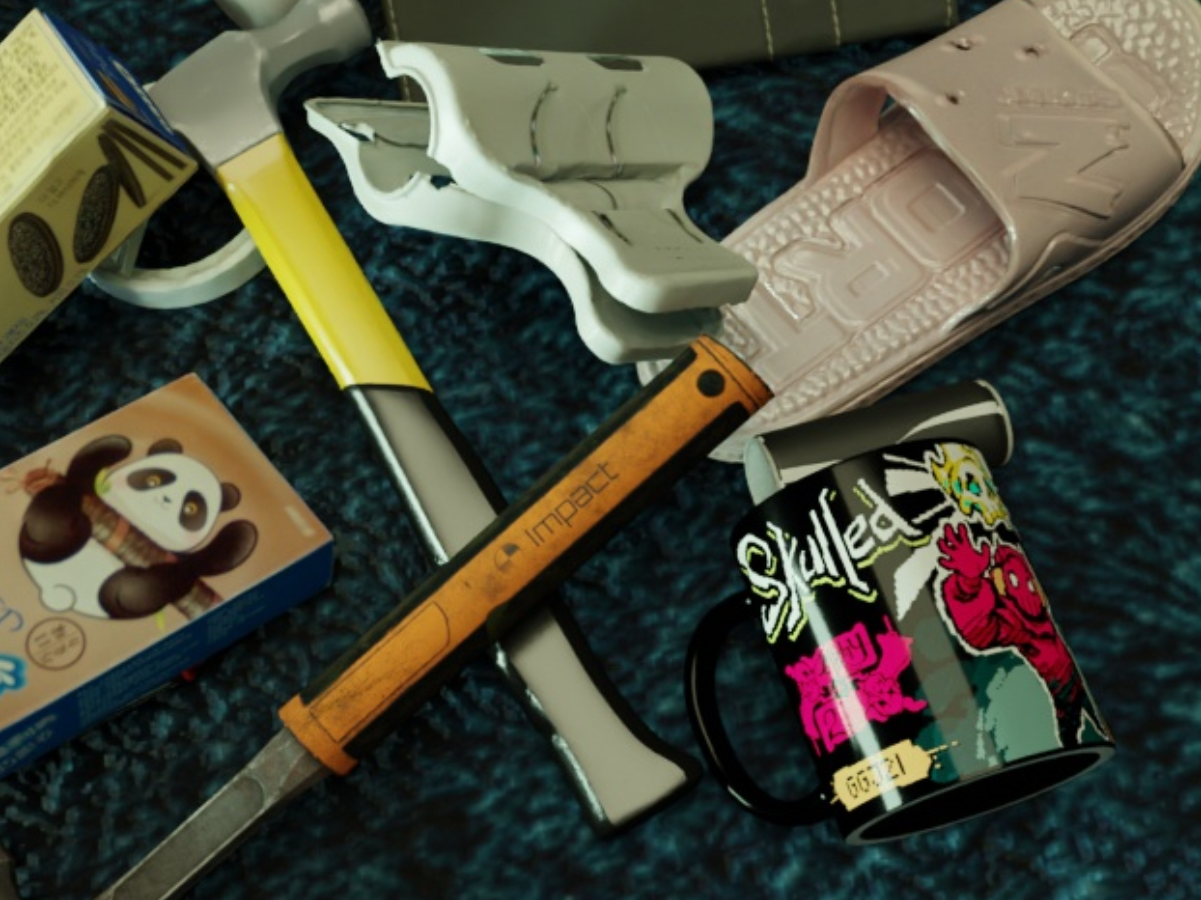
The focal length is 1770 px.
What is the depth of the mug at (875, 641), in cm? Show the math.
Opposite edges: (793, 482), (943, 826)
Real span ≈ 11.6 cm
Span in pixels = √((943 − 793)² + (826 − 482)²) = 375 px
Depth = focal length × real span ÷ span in pixels = 1770 × 11.6 ÷ 375 = 54.8 cm
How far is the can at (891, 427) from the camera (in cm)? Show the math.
Opposite edges: (742, 459), (1011, 419)
Real span ≈ 8.9 cm
Span in pixels = √((1011 − 742)² + (459 − 419)²) = 272 px
Depth = focal length × real span ÷ span in pixels = 1770 × 8.9 ÷ 272 = 57.9 cm
